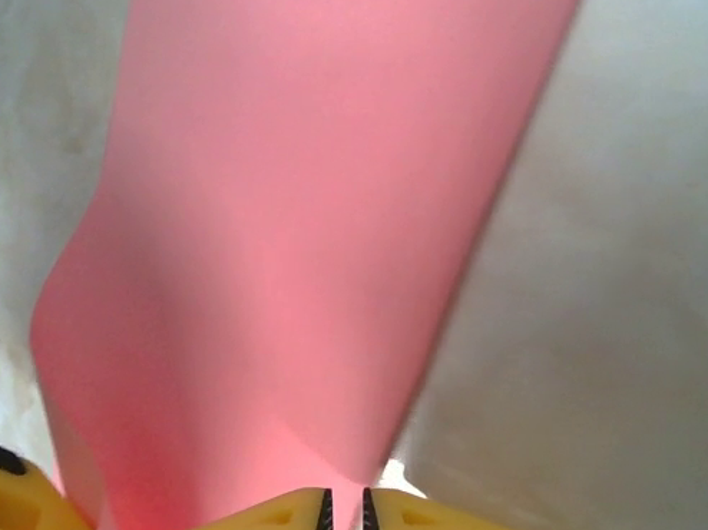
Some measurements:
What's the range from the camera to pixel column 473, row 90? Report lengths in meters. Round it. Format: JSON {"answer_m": 0.09}
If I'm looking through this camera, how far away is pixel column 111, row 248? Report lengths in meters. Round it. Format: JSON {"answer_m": 0.14}
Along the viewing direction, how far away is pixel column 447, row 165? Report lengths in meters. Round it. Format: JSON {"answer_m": 0.09}
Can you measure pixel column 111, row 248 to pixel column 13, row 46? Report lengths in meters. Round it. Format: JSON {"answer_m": 0.07}
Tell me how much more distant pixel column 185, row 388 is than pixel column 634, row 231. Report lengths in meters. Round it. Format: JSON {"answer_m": 0.05}
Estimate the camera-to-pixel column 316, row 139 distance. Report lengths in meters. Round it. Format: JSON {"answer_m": 0.11}
